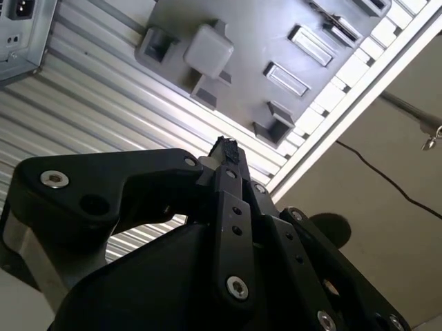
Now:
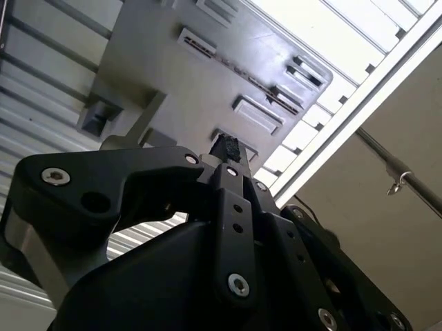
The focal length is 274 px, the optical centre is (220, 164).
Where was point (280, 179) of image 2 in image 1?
[327, 120]
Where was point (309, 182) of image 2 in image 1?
[323, 165]
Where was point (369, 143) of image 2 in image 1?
[397, 104]
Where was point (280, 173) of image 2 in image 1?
[327, 113]
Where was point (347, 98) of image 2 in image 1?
[401, 30]
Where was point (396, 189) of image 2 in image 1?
[431, 144]
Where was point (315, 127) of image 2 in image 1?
[366, 62]
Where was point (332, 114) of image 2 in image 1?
[384, 49]
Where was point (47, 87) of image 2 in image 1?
[106, 18]
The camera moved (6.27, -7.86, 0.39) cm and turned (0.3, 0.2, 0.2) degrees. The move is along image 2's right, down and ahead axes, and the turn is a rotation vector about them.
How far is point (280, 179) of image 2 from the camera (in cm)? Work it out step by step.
Match in image 1: (327, 120)
Lens distortion: small
Corrected for the turn = (327, 120) rotated by (-0.3, -0.2, -0.2) degrees = (326, 121)
Disparity in y = 121 - 179 = -58 px
Pixels from centre = 121 - 164 = -43 px
Depth = (focal length · move down - pixels from centre · move ahead) / disparity = (274 · (-7.86) - (-43) · 0.39) / (-58) = (-2153.64 - (-16.77)) / (-58) = -2136.87 / (-58) = 36.8 cm
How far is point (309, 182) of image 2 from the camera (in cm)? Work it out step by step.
Match in image 1: (323, 165)
Lens distortion: small
Corrected for the turn = (323, 165) rotated by (-0.3, -0.2, -0.2) degrees = (322, 166)
Disparity in y = 166 - 182 = -16 px
Pixels from centre = 166 - 164 = 2 px
Depth = (focal length · move down - pixels from centre · move ahead) / disparity = (274 · (-7.86) - 2 · 0.39) / (-16) = (-2153.64 - 0.78) / (-16) = -2154.42 / (-16) = 134.7 cm
